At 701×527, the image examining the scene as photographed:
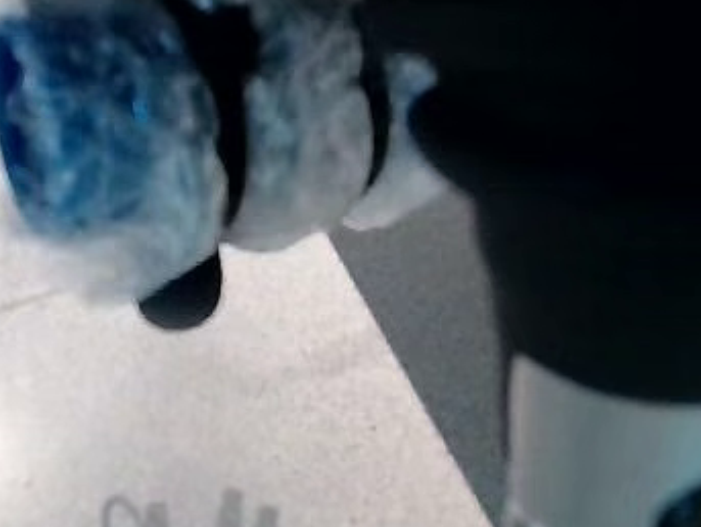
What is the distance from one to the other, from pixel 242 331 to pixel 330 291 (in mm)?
89

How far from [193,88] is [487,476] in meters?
0.477

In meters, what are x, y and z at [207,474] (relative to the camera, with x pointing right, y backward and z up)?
(-0.098, -0.419, -0.144)

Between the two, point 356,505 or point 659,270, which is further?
point 356,505

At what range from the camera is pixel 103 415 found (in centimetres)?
41.5

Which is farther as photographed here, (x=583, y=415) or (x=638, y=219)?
(x=583, y=415)

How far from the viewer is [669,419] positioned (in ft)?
0.290

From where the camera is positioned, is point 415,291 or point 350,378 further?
point 415,291

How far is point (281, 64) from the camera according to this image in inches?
3.42

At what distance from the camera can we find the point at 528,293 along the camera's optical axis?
0.081 metres

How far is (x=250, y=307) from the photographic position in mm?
509

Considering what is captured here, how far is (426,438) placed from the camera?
499 millimetres

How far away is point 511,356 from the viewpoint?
89 millimetres

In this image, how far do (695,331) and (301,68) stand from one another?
5.6 centimetres

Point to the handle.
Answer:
(113, 111)

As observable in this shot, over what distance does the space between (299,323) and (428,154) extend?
0.441 metres

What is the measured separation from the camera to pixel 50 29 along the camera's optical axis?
7.0cm

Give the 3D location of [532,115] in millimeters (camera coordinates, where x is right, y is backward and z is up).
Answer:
(18, -70, 14)
